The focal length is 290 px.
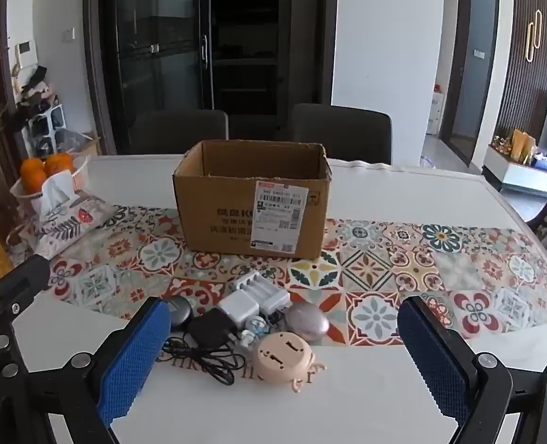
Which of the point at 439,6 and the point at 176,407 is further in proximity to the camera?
the point at 439,6

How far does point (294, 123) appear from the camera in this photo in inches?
38.13

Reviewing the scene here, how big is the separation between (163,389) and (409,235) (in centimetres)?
51.3

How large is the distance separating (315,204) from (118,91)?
73.71 inches

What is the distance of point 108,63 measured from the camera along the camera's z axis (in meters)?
1.509

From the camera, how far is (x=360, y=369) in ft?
1.068

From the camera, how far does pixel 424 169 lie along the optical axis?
79.9cm

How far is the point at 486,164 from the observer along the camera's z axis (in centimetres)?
222.9

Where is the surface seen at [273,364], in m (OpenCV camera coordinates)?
(-0.002, 0.162, 0.301)

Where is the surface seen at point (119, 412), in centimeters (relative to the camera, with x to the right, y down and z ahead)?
(-4.7, 5.8, 6.5)

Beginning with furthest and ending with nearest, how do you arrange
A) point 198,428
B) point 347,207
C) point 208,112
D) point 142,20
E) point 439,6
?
1. point 142,20
2. point 439,6
3. point 208,112
4. point 347,207
5. point 198,428

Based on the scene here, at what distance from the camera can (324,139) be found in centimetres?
96.5

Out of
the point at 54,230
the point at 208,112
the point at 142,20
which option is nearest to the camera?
the point at 54,230

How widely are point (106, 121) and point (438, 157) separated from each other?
3216 millimetres

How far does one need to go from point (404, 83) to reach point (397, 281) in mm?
1389

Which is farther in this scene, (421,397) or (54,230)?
(54,230)

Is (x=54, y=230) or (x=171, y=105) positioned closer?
(x=54, y=230)

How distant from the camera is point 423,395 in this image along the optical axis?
28.3cm

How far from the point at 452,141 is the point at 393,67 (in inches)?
101.31

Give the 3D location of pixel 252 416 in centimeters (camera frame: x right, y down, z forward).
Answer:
(-2.6, 22.4, 27.9)

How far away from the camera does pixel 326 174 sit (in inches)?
16.54

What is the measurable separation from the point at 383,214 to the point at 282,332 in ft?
1.234

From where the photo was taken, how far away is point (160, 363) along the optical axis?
33.0 cm
